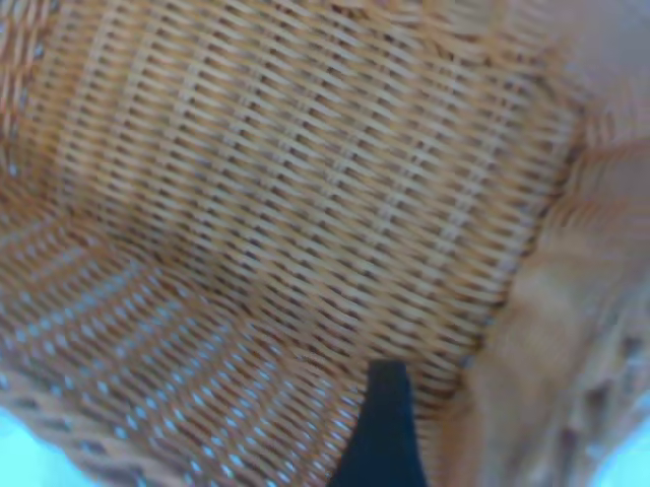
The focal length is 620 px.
Along the camera's viewing axis, the spot at pixel <320, 469> is 0.197 m out.
Along the camera's viewing axis, the spot at pixel <478, 198> is 0.204 m out.
Along the camera's viewing axis, the spot at pixel <377, 24> is 0.209 m out.
Along the camera's viewing axis, the spot at pixel <381, 90> is 0.212 m out.
Along the camera's viewing axis, the spot at pixel <534, 440> is 0.140 m out.
